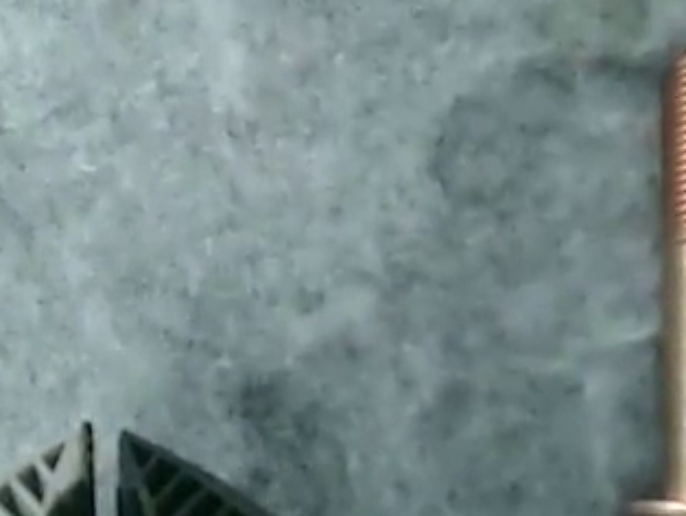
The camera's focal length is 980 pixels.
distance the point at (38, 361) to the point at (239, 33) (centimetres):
6.0
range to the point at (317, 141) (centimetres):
15.3
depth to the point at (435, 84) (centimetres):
15.6
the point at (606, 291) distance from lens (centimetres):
15.0
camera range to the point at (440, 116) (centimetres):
15.5
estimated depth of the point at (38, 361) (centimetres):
14.4
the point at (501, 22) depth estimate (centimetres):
15.9
